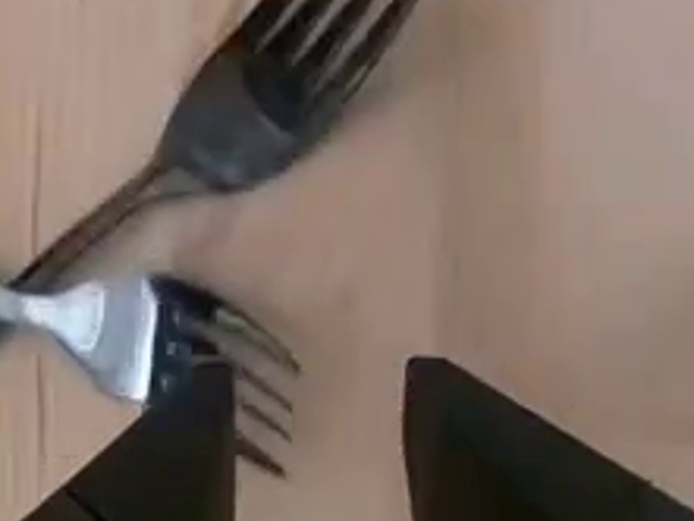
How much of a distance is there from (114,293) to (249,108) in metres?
0.04

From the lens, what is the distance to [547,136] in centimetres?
15.4

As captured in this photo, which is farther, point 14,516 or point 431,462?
point 14,516

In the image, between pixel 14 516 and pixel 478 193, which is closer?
pixel 478 193

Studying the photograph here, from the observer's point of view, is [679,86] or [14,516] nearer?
[679,86]

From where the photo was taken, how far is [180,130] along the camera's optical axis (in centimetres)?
17.2

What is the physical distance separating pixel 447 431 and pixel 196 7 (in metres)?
0.11

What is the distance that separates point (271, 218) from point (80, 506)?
0.10 m

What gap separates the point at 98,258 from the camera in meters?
0.18

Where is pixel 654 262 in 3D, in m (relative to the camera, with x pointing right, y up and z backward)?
(0.042, 0.000, -0.148)

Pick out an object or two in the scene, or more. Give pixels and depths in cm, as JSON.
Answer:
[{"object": "dark fork", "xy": [183, 171], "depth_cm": 17.1}]

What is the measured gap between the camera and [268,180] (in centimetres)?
16.8

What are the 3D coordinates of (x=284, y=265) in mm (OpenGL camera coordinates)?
(-11, -1, -166)

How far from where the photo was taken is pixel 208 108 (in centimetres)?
17.0

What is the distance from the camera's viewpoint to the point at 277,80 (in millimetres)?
166

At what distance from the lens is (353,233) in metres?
0.16

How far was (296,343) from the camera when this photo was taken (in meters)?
0.16

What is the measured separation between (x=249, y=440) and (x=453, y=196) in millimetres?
50
